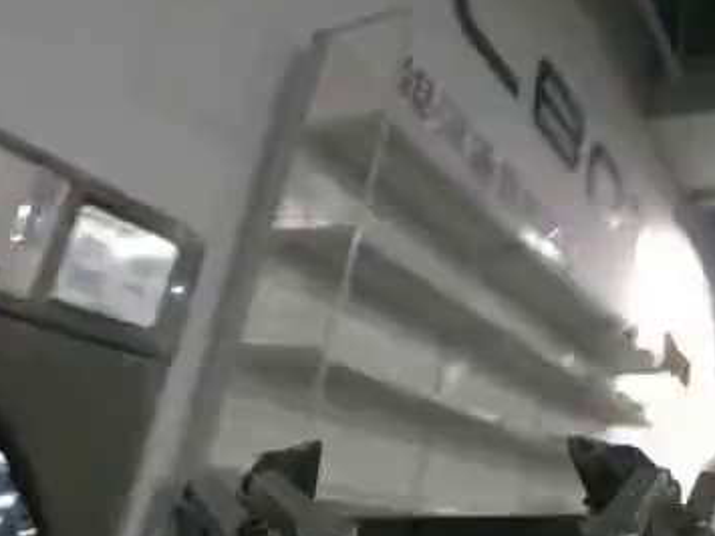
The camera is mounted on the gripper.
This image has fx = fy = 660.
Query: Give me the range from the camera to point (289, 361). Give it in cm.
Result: 135 cm
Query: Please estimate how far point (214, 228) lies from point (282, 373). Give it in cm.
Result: 32 cm
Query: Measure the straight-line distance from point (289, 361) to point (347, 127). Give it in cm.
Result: 51 cm
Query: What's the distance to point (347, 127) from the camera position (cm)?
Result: 143 cm
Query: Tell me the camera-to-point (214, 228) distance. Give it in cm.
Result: 129 cm
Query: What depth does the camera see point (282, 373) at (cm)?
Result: 134 cm
